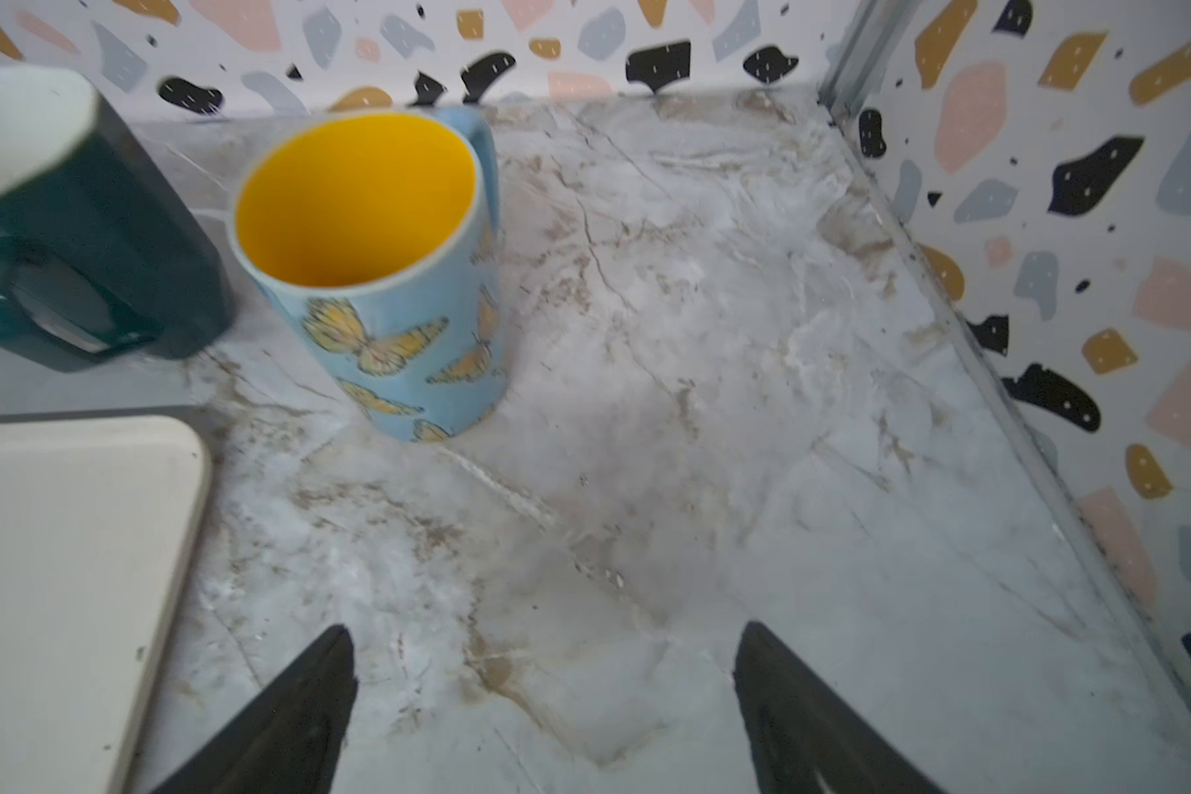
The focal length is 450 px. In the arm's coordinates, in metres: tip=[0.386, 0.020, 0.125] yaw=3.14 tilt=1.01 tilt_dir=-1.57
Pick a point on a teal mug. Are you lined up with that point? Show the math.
Teal mug: pixel (77, 260)
Going straight down, the gripper lands at: (550, 665)
Offset right in the picture ≈ -0.195 m
Offset up in the picture ≈ 0.132 m
Picture right, in the arm's axes = (cos(yaw), sin(yaw)) = (cos(3.14), sin(3.14)) = (-1.000, 0.002)
Picture up, in the arm's axes = (-sin(yaw), cos(yaw)) = (-0.002, -1.000)
Move = offset right × picture right + offset up × picture up = -0.195 × (-1.000, 0.002) + 0.132 × (-0.002, -1.000) = (0.195, -0.132) m
New position = tip + move = (0.386, 0.020) + (0.195, -0.132) = (0.581, -0.112) m
Distance to move = √(0.195² + (-0.132)²) = 0.235 m
Lined up (within 0.02 m)? 0.235 ≥ 0.02, so no
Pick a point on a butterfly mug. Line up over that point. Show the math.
Butterfly mug: pixel (364, 210)
Going straight down, the gripper lands at: (550, 665)
Offset right in the picture ≈ -0.080 m
Offset up in the picture ≈ 0.155 m
Picture right, in the arm's axes = (cos(yaw), sin(yaw)) = (cos(3.14), sin(3.14)) = (-1.000, 0.002)
Picture up, in the arm's axes = (-sin(yaw), cos(yaw)) = (-0.002, -1.000)
Move = offset right × picture right + offset up × picture up = -0.080 × (-1.000, 0.002) + 0.155 × (-0.002, -1.000) = (0.080, -0.155) m
New position = tip + move = (0.386, 0.020) + (0.080, -0.155) = (0.466, -0.135) m
Distance to move = √(0.080² + (-0.155)²) = 0.174 m
Lined up before moving (within 0.02 m)? 0.174 ≥ 0.02, so no
